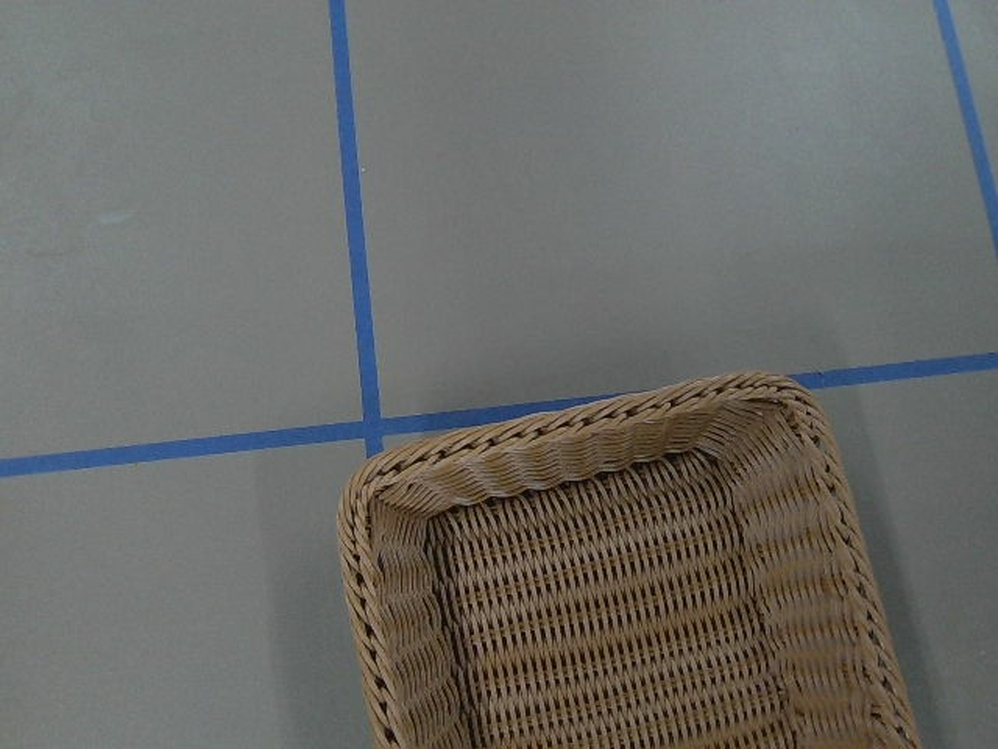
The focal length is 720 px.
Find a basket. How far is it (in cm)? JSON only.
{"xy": [632, 570], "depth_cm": 39.7}
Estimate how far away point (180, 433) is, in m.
0.42
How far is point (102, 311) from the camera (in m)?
0.43
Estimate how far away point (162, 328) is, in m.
0.43
